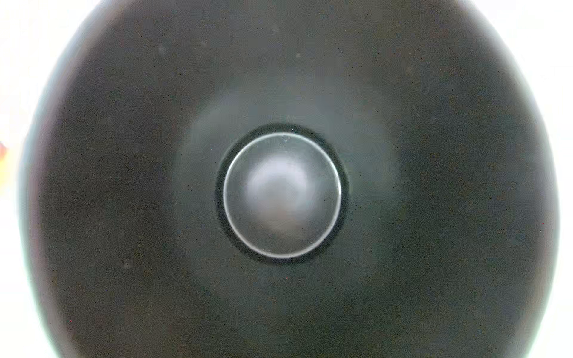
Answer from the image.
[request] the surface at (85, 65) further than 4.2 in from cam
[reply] No.
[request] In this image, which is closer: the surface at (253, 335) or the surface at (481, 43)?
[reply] The surface at (481, 43).
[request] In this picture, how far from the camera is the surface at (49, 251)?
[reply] 2.0 in.
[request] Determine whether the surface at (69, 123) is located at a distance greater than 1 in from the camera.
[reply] Yes.
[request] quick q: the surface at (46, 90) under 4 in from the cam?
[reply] Yes.
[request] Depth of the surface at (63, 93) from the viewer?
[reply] 2.0 in.
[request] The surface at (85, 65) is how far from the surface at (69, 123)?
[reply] 0.6 in.
